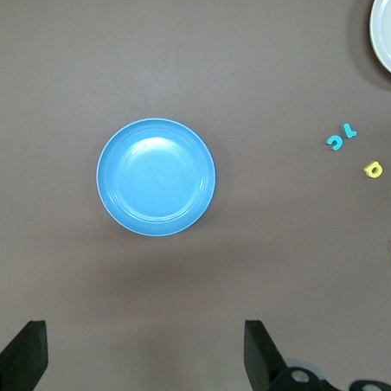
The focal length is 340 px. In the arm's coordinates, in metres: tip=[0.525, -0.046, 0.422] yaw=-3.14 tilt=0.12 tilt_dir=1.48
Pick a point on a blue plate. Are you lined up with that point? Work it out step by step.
Blue plate: at (156, 176)
Going straight down, the gripper lands at: (164, 186)
Offset right in the picture ≈ -0.012 m
Offset up in the picture ≈ 0.020 m
Picture right, in the arm's axes = (cos(yaw), sin(yaw)) = (cos(-3.14), sin(-3.14)) = (-1.000, -0.002)
Picture up, in the arm's axes = (-sin(yaw), cos(yaw)) = (0.002, -1.000)
Move = offset right · picture right + offset up · picture up = -0.012 · (-1.000, -0.002) + 0.020 · (0.002, -1.000) = (0.012, -0.020) m
Goal = tip + move = (0.525, -0.046) + (0.012, -0.020) = (0.537, -0.066) m
Distance to move = √(0.012² + (-0.020)²) = 0.023 m
Lined up (within 0.02 m)? 0.023 ≥ 0.02, so no
